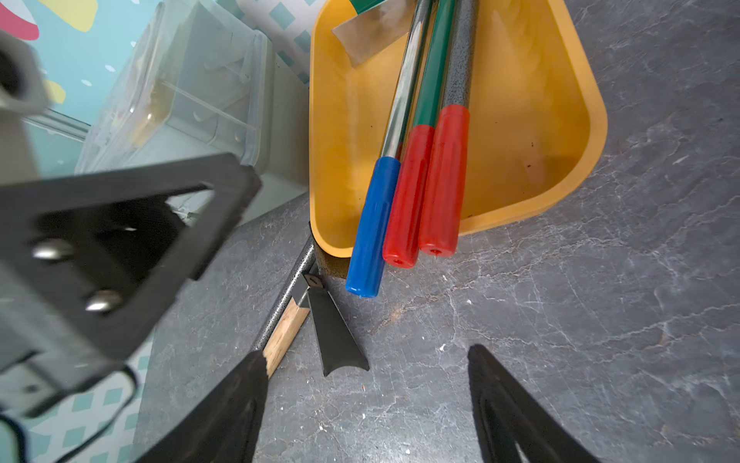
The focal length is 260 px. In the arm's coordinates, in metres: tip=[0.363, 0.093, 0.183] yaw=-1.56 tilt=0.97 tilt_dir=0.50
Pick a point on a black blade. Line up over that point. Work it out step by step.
Black blade: at (336, 340)
Spot straight below the gripper: (477, 346)
Error right in the picture ≈ -0.138 m
Error up in the picture ≈ 0.001 m
Picture right, in the arm's axes = (cos(yaw), sin(yaw)) = (cos(-1.56), sin(-1.56)) = (0.011, -1.000)
Picture up, in the arm's axes = (-sin(yaw), cos(yaw)) = (1.000, 0.011)
Move = error right · picture right + error up · picture up = -0.138 · (0.011, -1.000) + 0.001 · (1.000, 0.011) = (-0.001, 0.138) m
Target = tip + move = (0.363, 0.093) + (-0.001, 0.138) = (0.362, 0.231) m
Distance to move = √((-0.001)² + 0.138²) = 0.138 m
Lined up before moving (within 0.02 m)? 0.138 ≥ 0.02, so no
